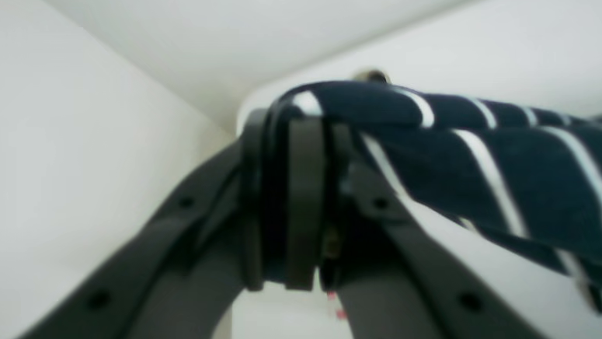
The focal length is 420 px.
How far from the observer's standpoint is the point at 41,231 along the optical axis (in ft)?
1.744

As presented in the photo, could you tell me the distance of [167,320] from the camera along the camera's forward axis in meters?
0.070

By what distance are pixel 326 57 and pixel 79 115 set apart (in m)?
0.371

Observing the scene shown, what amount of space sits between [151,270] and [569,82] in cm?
48.8

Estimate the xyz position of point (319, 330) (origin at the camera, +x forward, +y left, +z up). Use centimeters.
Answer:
(47.9, -2.0, -18.0)

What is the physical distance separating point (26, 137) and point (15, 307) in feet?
0.685

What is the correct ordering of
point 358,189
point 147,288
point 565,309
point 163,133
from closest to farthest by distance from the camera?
point 147,288 → point 358,189 → point 565,309 → point 163,133

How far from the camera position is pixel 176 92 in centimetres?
76.1

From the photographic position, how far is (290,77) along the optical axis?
0.675m

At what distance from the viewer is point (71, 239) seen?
1.853 feet

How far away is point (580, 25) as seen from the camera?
454 millimetres

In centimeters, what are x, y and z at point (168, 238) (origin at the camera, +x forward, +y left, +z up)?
(7.6, 2.4, -1.2)

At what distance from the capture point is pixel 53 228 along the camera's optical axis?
54.4cm

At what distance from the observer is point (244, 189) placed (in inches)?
3.70

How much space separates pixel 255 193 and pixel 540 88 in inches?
17.90

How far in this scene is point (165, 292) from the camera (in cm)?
6.9

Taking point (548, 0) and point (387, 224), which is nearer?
point (387, 224)

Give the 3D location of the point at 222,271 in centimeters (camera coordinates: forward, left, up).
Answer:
(9.2, 1.7, -2.2)

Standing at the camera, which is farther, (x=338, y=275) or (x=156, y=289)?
(x=338, y=275)

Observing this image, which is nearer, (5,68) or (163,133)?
(5,68)

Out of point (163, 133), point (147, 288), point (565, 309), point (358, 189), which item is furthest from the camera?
point (163, 133)

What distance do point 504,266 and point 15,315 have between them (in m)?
0.544
